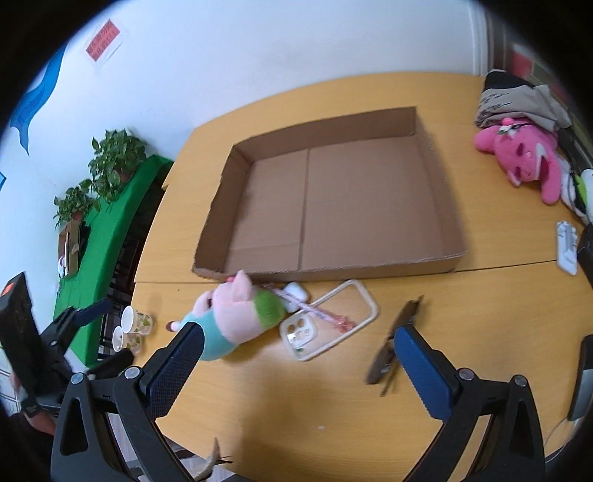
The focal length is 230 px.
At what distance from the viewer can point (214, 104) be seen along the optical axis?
76.2 centimetres

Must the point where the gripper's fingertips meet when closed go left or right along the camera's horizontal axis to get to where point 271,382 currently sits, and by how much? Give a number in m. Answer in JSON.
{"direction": "left", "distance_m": 0.041}

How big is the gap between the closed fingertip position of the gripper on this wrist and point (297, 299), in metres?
0.226

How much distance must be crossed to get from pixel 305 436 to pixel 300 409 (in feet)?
0.161

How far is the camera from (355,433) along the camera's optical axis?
23.9 centimetres

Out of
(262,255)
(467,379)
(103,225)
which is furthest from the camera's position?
(103,225)

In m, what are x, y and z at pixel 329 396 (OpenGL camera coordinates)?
(0.047, -0.210, -0.280)

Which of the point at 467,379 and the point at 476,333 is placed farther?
the point at 476,333

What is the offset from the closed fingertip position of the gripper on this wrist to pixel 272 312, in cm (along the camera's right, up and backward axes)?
(-3.8, -5.5, -20.1)

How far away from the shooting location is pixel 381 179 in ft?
1.270

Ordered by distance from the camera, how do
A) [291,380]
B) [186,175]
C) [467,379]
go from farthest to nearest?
[186,175] > [291,380] > [467,379]

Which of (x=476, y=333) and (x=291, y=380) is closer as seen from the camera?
(x=476, y=333)

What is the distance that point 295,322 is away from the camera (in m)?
0.347

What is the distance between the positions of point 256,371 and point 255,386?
2.6cm

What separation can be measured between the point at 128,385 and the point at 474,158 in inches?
22.13

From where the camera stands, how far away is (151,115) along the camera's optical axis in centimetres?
77.8

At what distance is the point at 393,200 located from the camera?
0.363 meters

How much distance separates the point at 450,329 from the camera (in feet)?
0.835

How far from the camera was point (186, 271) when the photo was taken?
48.9 centimetres

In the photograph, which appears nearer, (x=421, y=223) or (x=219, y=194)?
(x=421, y=223)

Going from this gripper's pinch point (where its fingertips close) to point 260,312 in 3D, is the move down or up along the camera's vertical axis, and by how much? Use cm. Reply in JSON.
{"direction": "down", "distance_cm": 5.2}

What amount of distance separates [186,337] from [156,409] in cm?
3.8

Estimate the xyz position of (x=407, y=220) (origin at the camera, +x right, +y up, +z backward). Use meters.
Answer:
(0.181, 0.050, -0.340)

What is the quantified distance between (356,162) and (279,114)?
1.210 ft

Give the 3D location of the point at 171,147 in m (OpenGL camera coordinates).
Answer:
(-0.669, 0.554, -0.994)

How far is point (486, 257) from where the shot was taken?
10.40 inches

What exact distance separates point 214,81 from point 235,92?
10.2cm
